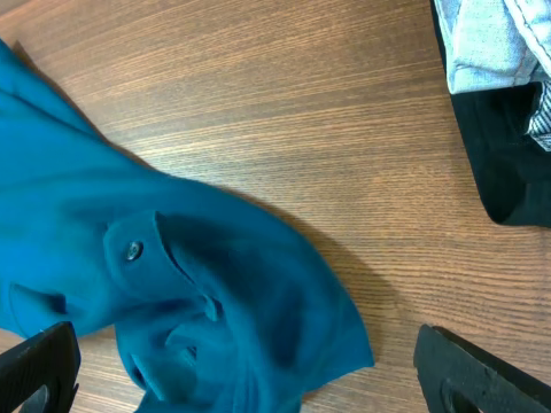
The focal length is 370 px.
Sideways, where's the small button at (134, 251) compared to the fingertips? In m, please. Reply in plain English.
Something like 0.065 m left.

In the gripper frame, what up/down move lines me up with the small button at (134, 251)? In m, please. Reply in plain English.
You'd move 0.035 m down.

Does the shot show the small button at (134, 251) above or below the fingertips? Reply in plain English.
In the shot, the small button at (134, 251) is above the fingertips.

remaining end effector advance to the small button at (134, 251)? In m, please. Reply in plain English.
Around 0.100 m to go.

